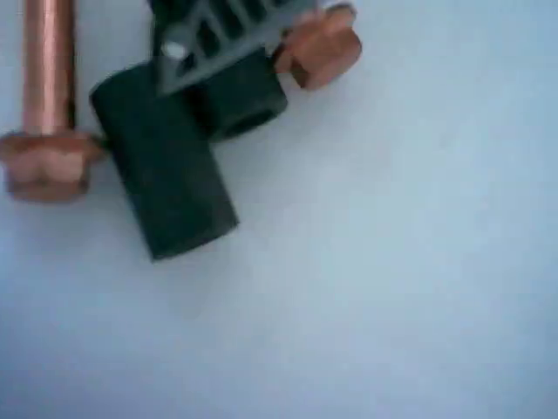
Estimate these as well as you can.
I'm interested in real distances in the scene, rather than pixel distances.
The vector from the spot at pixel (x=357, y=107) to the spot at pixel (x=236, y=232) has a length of 3 inches.
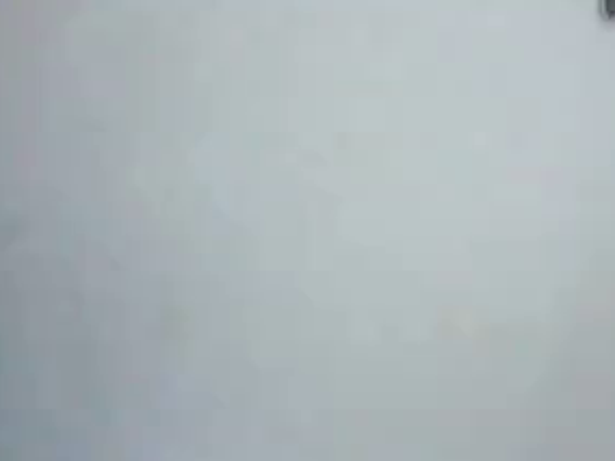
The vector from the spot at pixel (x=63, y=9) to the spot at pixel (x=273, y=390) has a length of 4 inches.
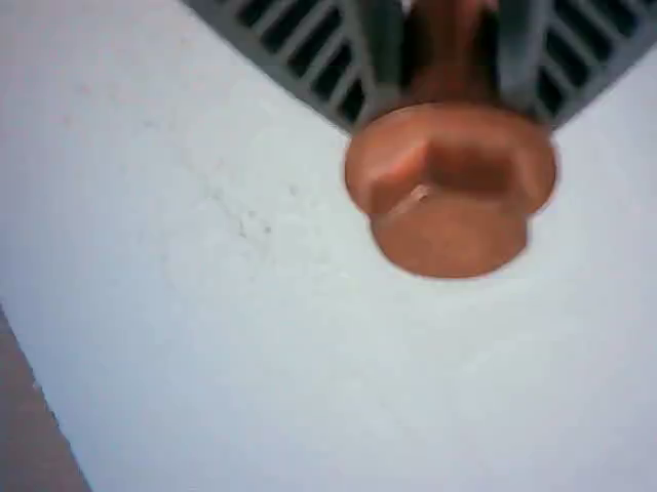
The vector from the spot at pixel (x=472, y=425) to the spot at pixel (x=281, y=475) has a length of 5 inches.
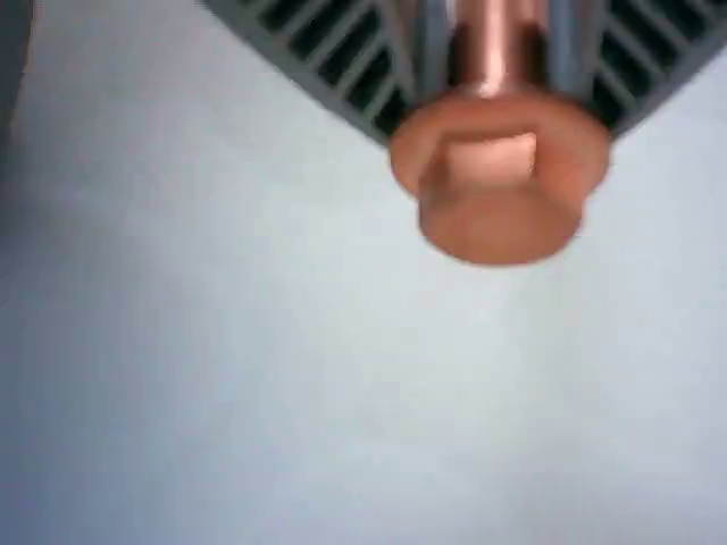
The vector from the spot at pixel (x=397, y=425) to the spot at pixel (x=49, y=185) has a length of 6 inches.
